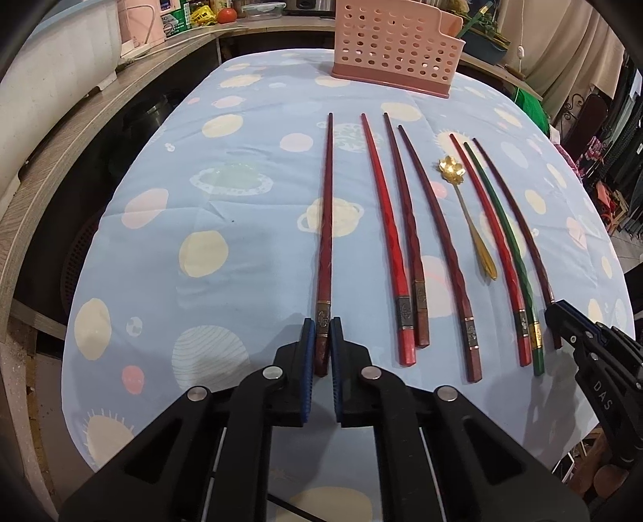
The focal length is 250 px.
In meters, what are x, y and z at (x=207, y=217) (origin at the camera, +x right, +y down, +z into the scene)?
(-0.082, -0.031, 0.161)

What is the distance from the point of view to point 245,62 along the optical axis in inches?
13.29

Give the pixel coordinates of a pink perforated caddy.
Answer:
(394,48)

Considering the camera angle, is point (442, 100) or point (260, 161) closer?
point (260, 161)

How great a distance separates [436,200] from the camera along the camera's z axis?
0.17 metres

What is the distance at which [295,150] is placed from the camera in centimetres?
19.7

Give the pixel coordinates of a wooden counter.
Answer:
(52, 160)

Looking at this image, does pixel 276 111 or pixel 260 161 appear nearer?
pixel 260 161

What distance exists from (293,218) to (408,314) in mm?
94

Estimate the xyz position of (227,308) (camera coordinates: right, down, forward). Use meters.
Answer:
(-0.054, 0.027, 0.132)

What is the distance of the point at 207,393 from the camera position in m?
0.06

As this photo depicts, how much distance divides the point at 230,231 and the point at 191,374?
0.307ft

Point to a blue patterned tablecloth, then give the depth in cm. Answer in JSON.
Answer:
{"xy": [225, 192], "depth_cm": 17.1}

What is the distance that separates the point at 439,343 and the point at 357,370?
74 millimetres

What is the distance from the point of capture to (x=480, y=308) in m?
0.14

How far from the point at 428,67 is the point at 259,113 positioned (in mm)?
250

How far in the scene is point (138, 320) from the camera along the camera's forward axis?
12.3 centimetres

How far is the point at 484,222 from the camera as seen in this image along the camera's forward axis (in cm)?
17.1

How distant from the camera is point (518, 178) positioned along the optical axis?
20.4 centimetres

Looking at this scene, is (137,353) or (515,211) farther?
(515,211)
